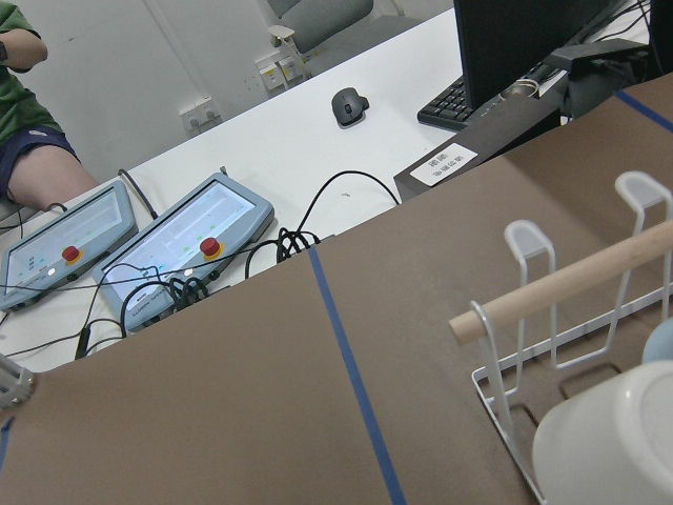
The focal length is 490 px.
point-to-point distance the white desk seen at (274, 138)–the computer mouse seen at (349, 106) ... 18 cm
distance camera to the computer mouse seen at (349, 106) ... 94 cm
point (263, 55) distance from viewpoint ... 229 cm
point (142, 55) distance to camera ... 213 cm
the white desk seen at (274, 138) depth (from camera) ... 102 cm
